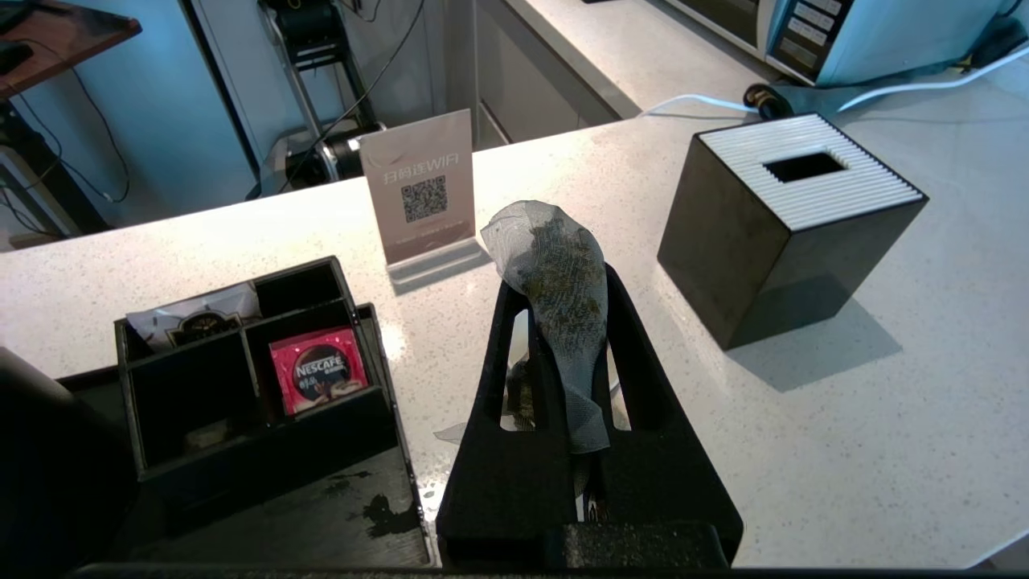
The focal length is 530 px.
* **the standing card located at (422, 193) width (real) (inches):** 3.8
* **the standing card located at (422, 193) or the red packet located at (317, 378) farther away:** standing card
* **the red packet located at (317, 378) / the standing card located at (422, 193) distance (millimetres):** 196
